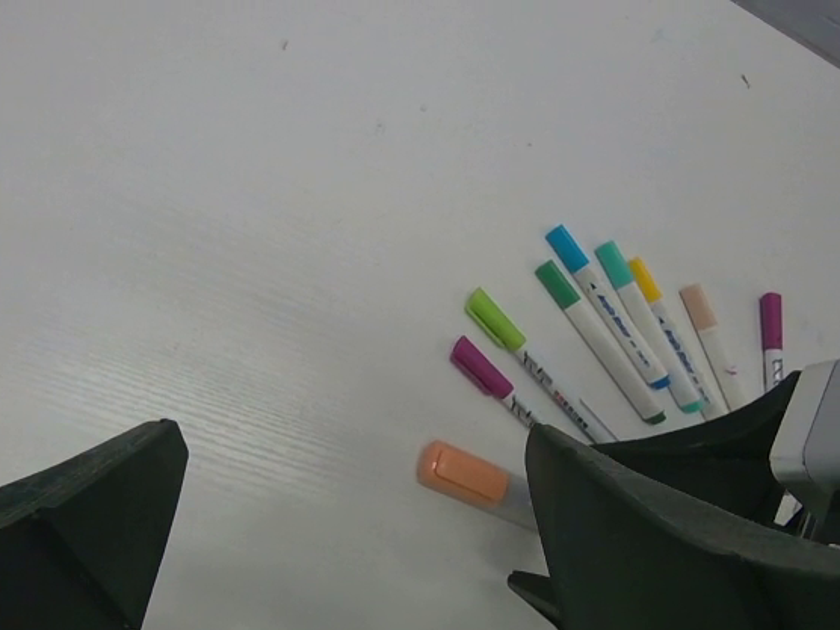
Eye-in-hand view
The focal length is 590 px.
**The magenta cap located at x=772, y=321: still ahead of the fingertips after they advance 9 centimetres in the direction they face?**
Yep.

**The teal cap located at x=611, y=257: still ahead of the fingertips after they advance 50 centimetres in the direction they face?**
Nope.

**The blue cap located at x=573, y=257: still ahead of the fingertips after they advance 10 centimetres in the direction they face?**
Yep.

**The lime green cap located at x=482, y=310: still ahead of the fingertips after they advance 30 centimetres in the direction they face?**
Nope.

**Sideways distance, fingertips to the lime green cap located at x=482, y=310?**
Right 6.7 centimetres.

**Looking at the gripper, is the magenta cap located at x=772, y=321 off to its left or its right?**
Right.

